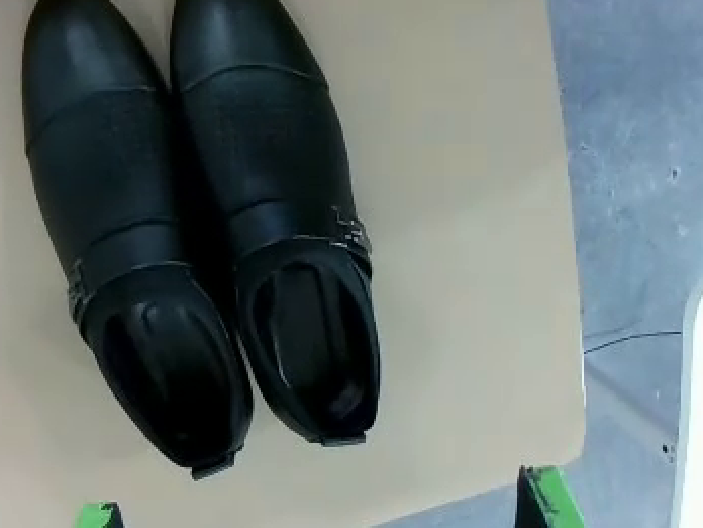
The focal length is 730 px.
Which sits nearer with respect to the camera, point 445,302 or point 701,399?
point 445,302

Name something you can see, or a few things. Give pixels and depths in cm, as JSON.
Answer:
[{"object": "shoes", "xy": [201, 211], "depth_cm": 36.8}]

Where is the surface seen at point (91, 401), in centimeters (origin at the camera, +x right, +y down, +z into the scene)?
(-16.5, 8.8, 44.4)

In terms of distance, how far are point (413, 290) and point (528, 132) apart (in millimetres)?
126

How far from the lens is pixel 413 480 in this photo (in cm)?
51.1

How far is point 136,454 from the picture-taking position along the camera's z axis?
46.0 centimetres

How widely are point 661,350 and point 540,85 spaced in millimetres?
1353

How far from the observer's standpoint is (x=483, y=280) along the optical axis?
479 mm

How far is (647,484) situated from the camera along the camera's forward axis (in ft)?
5.626

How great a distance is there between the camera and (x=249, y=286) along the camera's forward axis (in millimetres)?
347

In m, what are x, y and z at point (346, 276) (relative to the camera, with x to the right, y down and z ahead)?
(-0.002, 0.006, 0.363)

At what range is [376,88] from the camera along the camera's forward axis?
0.430 metres

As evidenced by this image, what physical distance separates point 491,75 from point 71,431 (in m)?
0.352

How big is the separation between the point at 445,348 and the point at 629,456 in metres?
1.404

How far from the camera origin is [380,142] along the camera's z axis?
1.442 feet

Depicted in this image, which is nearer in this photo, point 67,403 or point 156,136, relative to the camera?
point 156,136

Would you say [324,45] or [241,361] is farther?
[324,45]

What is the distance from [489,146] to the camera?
0.455 meters
